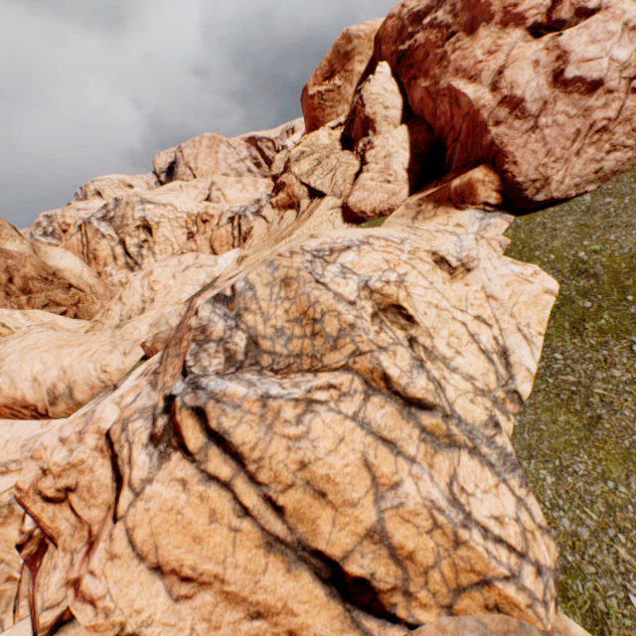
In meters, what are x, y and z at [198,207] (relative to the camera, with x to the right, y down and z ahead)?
(-16.85, -15.59, 44.75)

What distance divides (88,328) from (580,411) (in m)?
13.7

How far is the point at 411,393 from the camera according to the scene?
3252 mm

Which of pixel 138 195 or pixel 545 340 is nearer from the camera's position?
pixel 545 340

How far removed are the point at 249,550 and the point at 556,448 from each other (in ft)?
11.1

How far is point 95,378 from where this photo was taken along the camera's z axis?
28.4 ft

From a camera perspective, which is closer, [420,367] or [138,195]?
[420,367]

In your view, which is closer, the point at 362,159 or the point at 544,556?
the point at 544,556

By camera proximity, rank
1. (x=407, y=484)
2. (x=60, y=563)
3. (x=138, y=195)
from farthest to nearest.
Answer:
1. (x=138, y=195)
2. (x=60, y=563)
3. (x=407, y=484)

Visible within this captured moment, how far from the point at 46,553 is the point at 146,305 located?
7945mm

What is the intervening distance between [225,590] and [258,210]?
2826 centimetres

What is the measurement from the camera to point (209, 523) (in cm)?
309

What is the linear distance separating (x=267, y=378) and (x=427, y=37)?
29.7 ft

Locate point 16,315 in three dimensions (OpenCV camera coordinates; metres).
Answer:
(-16.27, -0.13, 17.16)

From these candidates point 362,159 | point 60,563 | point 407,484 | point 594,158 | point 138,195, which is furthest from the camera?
point 138,195

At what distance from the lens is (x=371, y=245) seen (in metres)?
4.24

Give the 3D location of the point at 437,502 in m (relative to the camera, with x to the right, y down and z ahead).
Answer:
(1.09, 1.68, 2.90)

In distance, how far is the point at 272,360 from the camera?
3672mm

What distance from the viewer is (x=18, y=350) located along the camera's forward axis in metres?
9.52

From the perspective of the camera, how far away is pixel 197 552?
3.12 meters

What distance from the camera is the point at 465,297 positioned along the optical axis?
4.42 m

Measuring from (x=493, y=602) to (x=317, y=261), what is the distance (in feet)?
12.1

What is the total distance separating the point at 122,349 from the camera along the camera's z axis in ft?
29.9
